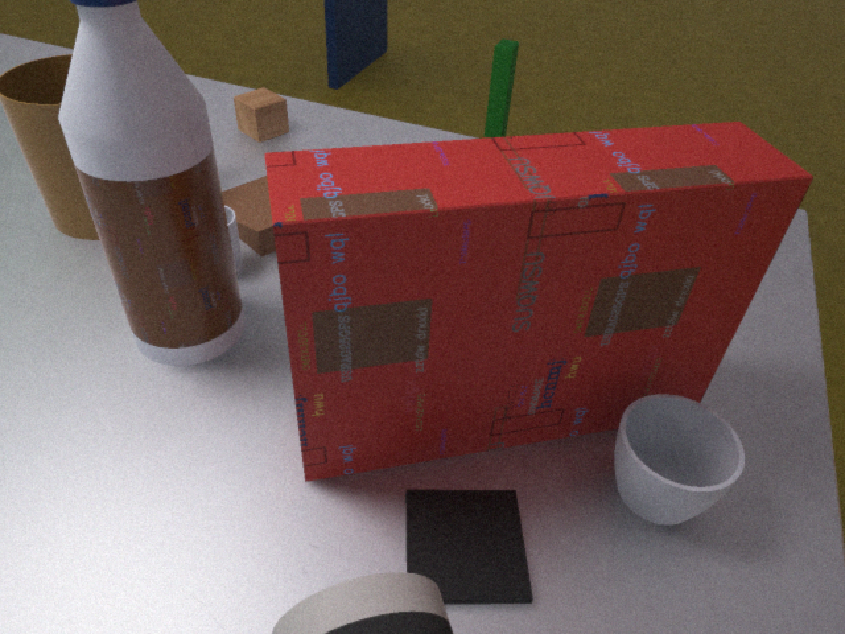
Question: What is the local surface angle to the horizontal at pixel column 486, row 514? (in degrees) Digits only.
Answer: 0

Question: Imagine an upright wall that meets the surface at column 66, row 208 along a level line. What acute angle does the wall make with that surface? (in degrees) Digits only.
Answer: 2

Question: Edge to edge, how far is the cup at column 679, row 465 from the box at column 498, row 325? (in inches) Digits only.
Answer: 0.5

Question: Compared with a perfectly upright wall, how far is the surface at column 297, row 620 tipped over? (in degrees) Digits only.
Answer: 48

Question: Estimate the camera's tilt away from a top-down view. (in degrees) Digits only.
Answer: 48

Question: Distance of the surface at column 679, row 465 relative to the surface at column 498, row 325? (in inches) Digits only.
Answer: 5.7

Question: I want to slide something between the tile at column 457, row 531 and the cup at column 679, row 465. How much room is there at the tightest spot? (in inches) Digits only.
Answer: 2.1

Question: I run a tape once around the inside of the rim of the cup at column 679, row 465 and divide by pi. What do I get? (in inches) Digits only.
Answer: 2.2

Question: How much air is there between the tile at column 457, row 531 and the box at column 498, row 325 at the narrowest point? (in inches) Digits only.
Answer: 0.7

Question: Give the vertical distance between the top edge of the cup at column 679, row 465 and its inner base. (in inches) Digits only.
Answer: 1.5

